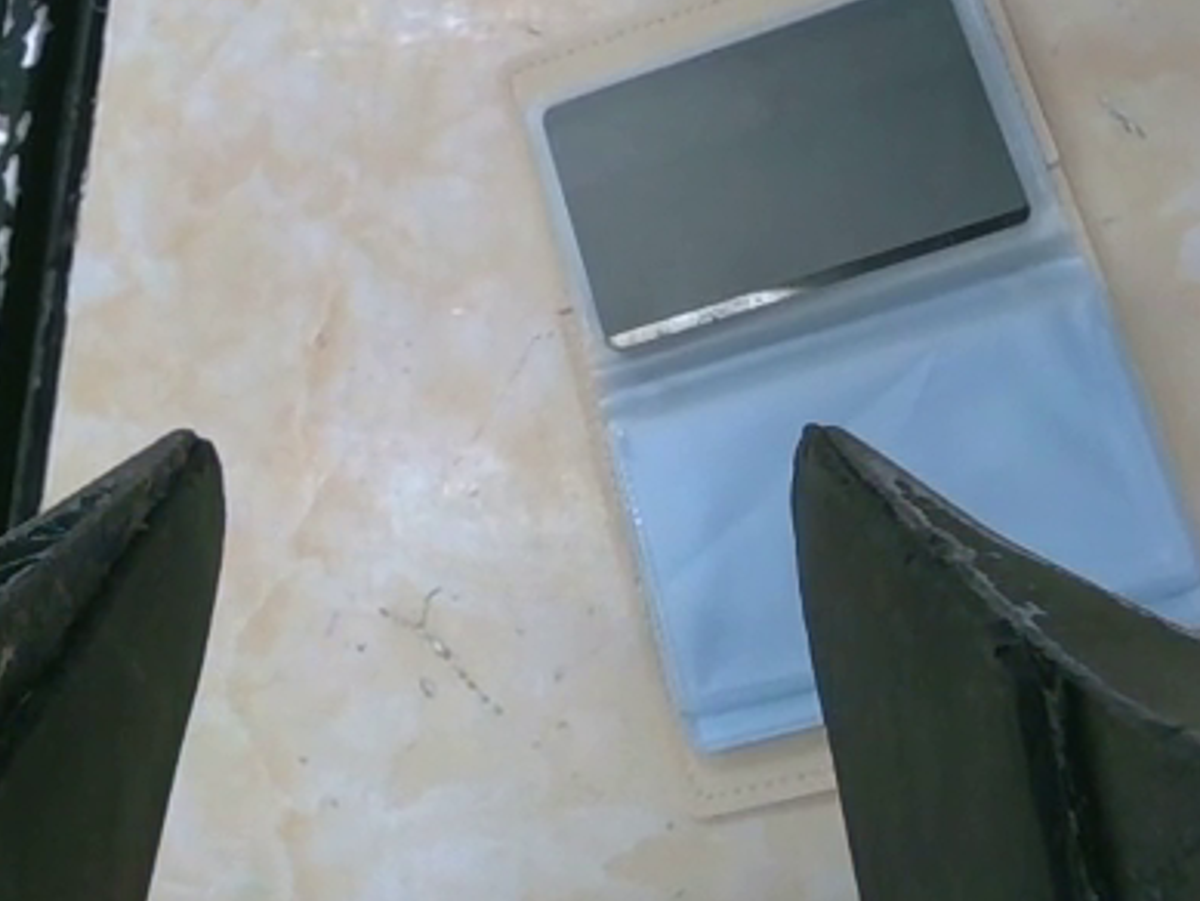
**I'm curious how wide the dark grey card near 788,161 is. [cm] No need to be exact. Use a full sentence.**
To grasp the dark grey card near 788,161, the gripper must open about 5 cm.

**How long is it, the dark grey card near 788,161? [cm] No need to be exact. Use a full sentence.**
The length of the dark grey card near 788,161 is about 8 cm.

